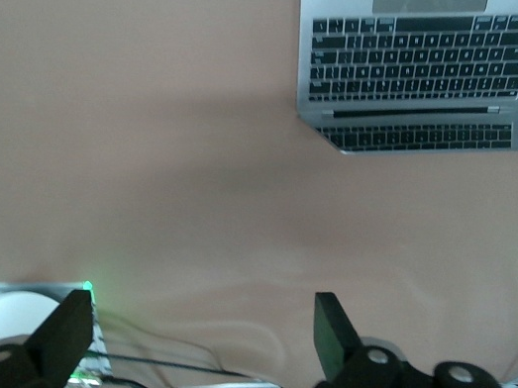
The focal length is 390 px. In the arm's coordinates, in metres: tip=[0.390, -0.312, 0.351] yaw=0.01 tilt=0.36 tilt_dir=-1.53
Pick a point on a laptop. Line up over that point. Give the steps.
Laptop: at (420, 48)
Where the gripper would land: (216, 83)
Offset right in the picture ~ 0.250 m
Offset up in the picture ~ 0.039 m
Picture right, in the arm's axes = (cos(yaw), sin(yaw)) = (cos(0.01), sin(0.01)) = (1.000, 0.010)
Picture up, in the arm's axes = (-sin(yaw), cos(yaw)) = (-0.010, 1.000)
Move = offset right * picture right + offset up * picture up = 0.250 * (1.000, 0.010) + 0.039 * (-0.010, 1.000) = (0.250, 0.042) m
Target = tip + move = (0.390, -0.312) + (0.250, 0.042) = (0.640, -0.270) m
Length of the move = sqrt(0.250**2 + 0.042**2) = 0.254 m
Lined up before moving (within 0.02 m)? 0.254 >= 0.02, so no
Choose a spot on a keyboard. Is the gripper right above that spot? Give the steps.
Keyboard: at (369, 58)
Where the gripper would land: (216, 83)
Offset right in the picture ~ 0.188 m
Offset up in the picture ~ 0.029 m
Picture right, in the arm's axes = (cos(yaw), sin(yaw)) = (cos(0.01), sin(0.01)) = (1.000, 0.010)
Picture up, in the arm's axes = (-sin(yaw), cos(yaw)) = (-0.010, 1.000)
Move = offset right * picture right + offset up * picture up = 0.188 * (1.000, 0.010) + 0.029 * (-0.010, 1.000) = (0.188, 0.031) m
Target = tip + move = (0.390, -0.312) + (0.188, 0.031) = (0.578, -0.281) m
Length of the move = sqrt(0.188**2 + 0.031**2) = 0.191 m
Lined up (within 0.02 m)? 0.191 >= 0.02, so no
